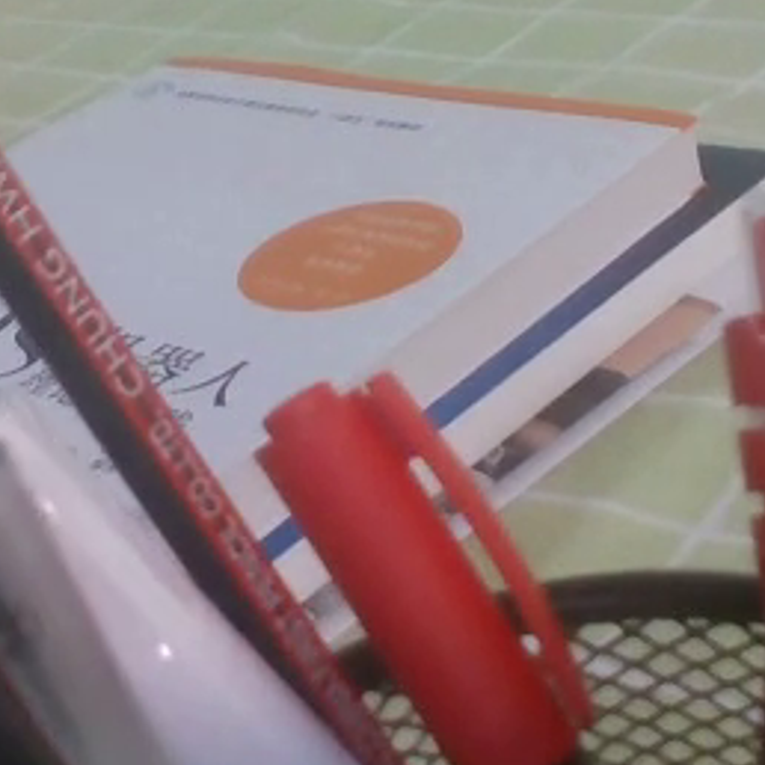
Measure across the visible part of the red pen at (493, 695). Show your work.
Real size ≈ 1.4 cm
Endpoints: (433, 733), (567, 651)
Size in pixels = √((567 - 433)² + (733 - 651)²) = 157 px
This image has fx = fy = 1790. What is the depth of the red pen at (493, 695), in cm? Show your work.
Depth = focal length · real size / size in pixels = 1790 · 1.4 / 157 = 16.0 cm
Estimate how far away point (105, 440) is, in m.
0.15
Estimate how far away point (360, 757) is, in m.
0.16
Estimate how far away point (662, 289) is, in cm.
40.7
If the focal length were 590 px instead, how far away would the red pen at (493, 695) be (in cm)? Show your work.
Depth = focal length · real size / size in pixels = 590 · 1.4 / 157 = 5.3 cm
